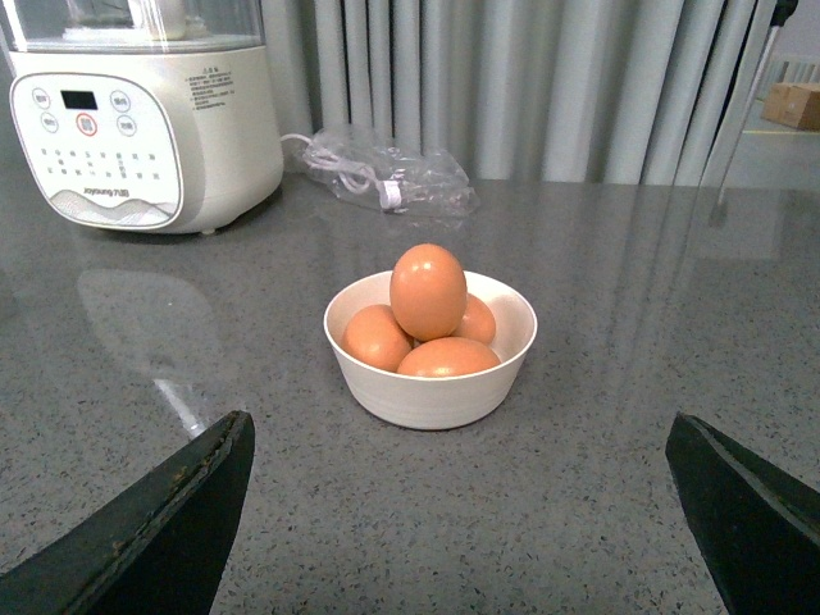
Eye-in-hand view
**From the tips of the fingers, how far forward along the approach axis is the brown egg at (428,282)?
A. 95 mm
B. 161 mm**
B

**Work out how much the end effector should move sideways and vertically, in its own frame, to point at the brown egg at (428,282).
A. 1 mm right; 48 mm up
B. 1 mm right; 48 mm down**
B

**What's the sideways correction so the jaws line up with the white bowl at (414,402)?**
7 mm left

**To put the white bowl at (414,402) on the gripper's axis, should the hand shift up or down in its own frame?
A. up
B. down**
B

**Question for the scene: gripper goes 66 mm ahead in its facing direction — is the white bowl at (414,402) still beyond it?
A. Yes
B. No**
A

